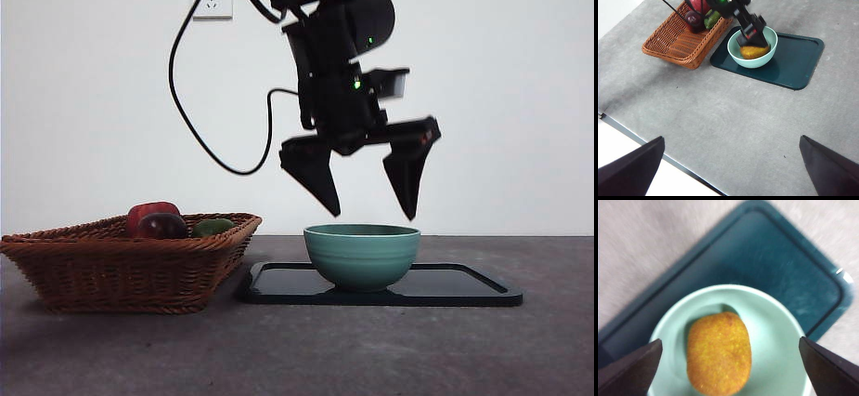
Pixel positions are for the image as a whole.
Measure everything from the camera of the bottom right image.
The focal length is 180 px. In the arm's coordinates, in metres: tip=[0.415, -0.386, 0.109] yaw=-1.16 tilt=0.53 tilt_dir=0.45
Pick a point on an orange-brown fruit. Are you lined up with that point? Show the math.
Orange-brown fruit: pixel (719, 353)
Spot straight below the gripper: (733, 340)
Gap right in the image ≈ -0.012 m
Gap up in the image ≈ -0.009 m
Image right, in the arm's axes = (cos(yaw), sin(yaw)) = (cos(-1.16), sin(-1.16)) = (0.399, -0.917)
Image up, in the arm's axes = (-sin(yaw), cos(yaw)) = (0.917, 0.399)
Move = gap right × image right + gap up × image up = -0.012 × (0.399, -0.917) + (-0.009) × (0.917, 0.399) = (-0.013, 0.007) m
Goal = tip + move = (0.415, -0.386) + (-0.013, 0.007) = (0.402, -0.379) m
Length of the move = √((-0.013)² + 0.007²) = 0.015 m
Lined up (within 0.02 m)? 0.015 < 0.02, so yes
